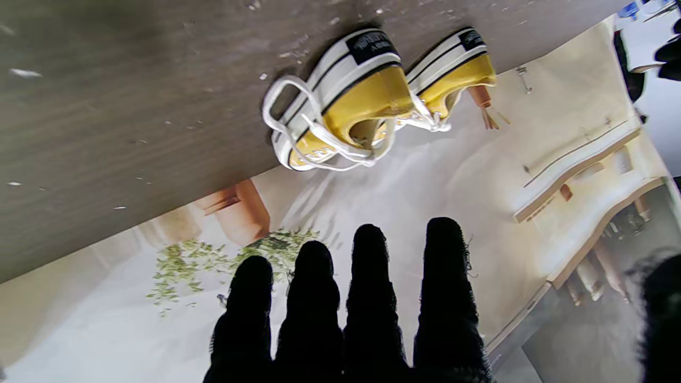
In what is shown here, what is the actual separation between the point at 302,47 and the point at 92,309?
1.580 feet

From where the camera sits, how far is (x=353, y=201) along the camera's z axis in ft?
1.98

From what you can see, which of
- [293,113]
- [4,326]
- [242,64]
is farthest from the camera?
[4,326]

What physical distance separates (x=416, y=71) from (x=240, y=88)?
0.726 feet

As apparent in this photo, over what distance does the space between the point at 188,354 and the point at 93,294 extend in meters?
0.16

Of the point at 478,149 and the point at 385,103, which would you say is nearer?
the point at 385,103

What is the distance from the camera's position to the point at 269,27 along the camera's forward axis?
16.2 centimetres

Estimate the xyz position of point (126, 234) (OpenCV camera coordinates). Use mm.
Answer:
(-332, 60, 453)

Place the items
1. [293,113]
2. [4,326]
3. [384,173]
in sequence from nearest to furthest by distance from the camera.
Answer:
[293,113], [4,326], [384,173]

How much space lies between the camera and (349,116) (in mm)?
234

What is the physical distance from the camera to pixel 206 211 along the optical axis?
0.49 meters

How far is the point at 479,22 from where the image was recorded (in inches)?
12.20

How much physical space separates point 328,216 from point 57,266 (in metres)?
0.43

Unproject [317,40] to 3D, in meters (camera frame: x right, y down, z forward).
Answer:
(-0.014, -0.106, 0.196)

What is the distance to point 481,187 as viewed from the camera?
26.70 inches

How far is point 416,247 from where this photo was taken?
629 mm

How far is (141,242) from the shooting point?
1.509 feet

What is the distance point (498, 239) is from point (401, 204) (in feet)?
0.83

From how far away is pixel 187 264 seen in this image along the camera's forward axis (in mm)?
476

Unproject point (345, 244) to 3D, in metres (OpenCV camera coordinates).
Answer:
(0.015, 0.097, 0.584)

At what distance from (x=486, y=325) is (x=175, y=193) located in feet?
2.22

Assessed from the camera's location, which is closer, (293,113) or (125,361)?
(293,113)
